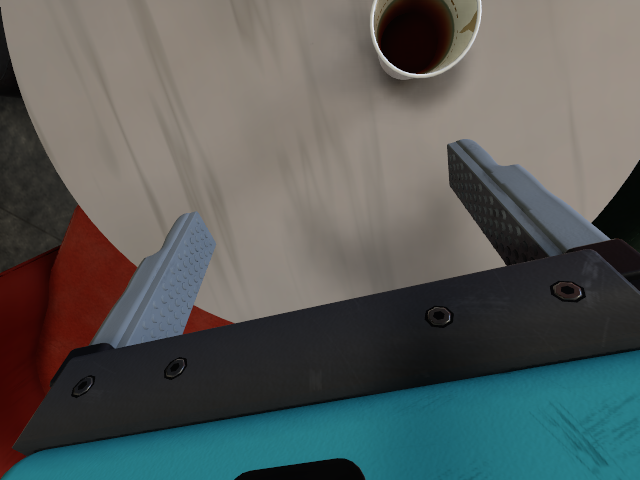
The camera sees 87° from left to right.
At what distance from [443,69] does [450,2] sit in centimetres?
5.8

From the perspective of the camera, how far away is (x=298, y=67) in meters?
0.305

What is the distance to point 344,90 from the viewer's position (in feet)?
1.008

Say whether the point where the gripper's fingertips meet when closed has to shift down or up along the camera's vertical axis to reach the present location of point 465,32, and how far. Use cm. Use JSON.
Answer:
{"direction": "up", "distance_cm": 12.4}

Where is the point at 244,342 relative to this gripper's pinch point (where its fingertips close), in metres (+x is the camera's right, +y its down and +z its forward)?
(-0.015, 0.039, -0.086)

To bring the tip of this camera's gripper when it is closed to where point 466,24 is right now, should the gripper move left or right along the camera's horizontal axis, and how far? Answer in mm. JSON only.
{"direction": "right", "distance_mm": 100}

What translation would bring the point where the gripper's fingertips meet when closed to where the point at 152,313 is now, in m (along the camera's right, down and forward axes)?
(-0.054, 0.042, -0.043)

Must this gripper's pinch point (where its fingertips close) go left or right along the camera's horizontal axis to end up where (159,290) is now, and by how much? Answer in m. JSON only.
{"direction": "left", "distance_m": 0.055}

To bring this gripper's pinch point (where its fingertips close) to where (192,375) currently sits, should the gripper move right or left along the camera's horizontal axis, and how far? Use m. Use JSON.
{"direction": "left", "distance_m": 0.024}

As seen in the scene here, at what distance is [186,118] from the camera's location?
326 mm

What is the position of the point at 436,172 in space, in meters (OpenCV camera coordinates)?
(0.110, -0.064, 0.320)

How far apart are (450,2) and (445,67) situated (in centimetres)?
5.7

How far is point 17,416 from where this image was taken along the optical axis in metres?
0.581

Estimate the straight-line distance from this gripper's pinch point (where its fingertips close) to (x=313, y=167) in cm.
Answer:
18.5

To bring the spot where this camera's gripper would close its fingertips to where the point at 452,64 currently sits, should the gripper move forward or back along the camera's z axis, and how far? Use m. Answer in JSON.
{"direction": "forward", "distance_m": 0.073}

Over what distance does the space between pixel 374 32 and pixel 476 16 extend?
0.214ft

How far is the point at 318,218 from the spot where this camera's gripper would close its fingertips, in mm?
191

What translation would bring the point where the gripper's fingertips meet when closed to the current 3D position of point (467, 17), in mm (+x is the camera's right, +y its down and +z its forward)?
(99, -132, 78)

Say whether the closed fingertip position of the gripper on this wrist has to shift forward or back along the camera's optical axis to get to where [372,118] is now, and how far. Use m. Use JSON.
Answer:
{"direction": "forward", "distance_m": 0.160}

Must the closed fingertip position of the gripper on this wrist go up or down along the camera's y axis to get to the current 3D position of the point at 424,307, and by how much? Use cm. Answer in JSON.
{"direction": "down", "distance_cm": 3.1}
